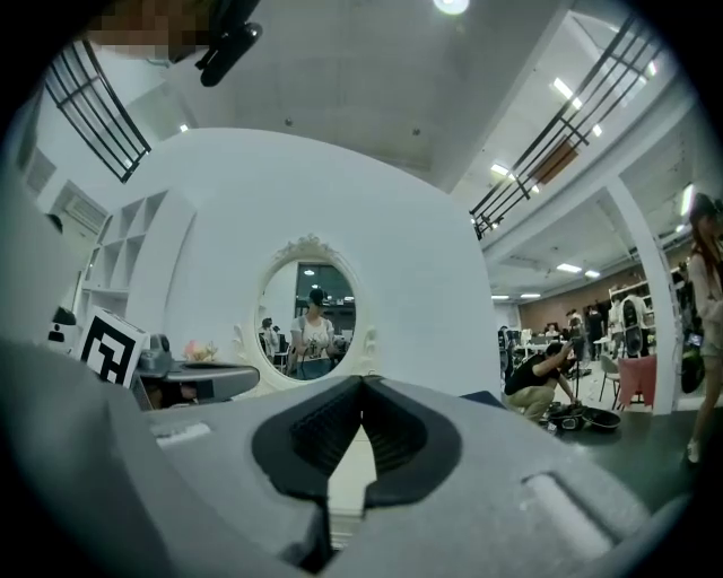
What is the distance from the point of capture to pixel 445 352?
77.2 centimetres

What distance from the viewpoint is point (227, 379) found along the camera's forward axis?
0.137 m

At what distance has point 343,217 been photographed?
907 millimetres

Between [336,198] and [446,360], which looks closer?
[446,360]

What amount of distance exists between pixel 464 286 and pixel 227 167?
186.7 cm

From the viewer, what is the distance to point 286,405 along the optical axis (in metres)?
0.066

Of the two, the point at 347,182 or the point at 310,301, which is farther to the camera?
the point at 347,182

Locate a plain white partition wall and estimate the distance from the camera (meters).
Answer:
(429, 261), 0.904 meters

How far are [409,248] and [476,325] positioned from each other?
56.9 centimetres

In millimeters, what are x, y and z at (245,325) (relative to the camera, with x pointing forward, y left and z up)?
(664, 522, -163)

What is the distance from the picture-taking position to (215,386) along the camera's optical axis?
124 millimetres

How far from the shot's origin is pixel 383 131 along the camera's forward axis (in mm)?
3157

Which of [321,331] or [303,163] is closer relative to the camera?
[321,331]

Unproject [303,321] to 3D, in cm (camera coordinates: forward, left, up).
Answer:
(75.2, 27.4, -14.8)

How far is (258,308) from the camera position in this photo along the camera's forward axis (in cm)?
72.4

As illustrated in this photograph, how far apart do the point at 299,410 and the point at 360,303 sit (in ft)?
2.243

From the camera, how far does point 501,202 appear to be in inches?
105.91

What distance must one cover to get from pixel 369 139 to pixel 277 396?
493.5 cm
